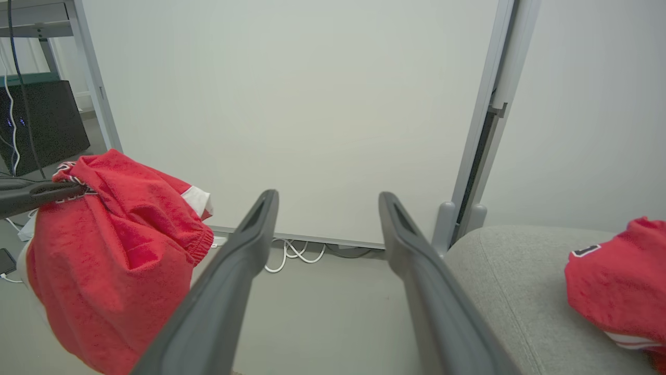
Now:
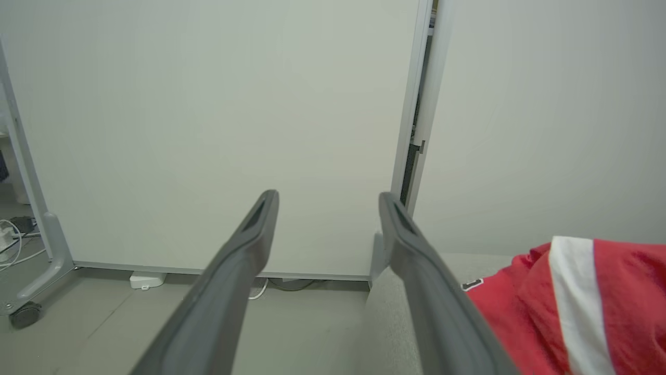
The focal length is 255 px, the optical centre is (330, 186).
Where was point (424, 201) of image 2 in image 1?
[499, 172]
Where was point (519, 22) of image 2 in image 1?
out of view
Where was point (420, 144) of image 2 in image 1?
[501, 106]
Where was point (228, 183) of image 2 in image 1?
[292, 148]
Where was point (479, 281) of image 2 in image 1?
[595, 247]
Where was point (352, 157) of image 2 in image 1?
[422, 122]
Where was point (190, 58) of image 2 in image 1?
[260, 18]
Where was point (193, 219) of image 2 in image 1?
[259, 183]
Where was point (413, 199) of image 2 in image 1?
[486, 170]
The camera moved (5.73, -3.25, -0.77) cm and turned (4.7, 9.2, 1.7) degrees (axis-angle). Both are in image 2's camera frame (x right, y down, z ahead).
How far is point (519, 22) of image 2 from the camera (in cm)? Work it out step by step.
Match in image 1: out of view, so can't triangulate
Depth ≈ 52.2 cm
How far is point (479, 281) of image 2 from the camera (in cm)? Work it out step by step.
Match in image 1: (595, 247)
Lens distortion: too large to triangulate
Depth ≈ 28.3 cm
